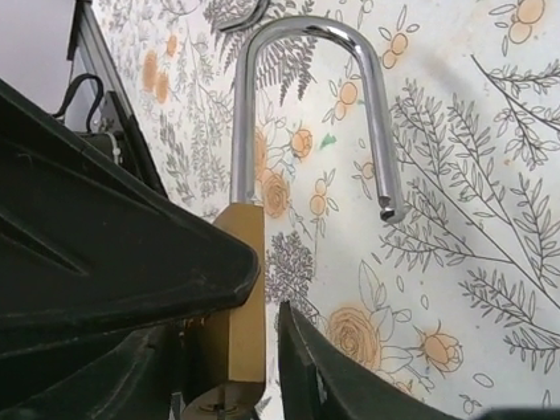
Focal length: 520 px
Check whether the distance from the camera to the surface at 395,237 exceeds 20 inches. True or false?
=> False.
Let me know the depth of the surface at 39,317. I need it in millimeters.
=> ~92 millimeters.
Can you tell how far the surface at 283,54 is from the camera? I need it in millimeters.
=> ~322 millimeters.
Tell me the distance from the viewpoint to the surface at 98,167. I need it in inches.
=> ~4.4 inches.
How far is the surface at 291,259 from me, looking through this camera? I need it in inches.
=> ~12.2 inches.
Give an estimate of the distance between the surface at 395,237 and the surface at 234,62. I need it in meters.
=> ~0.191 meters.
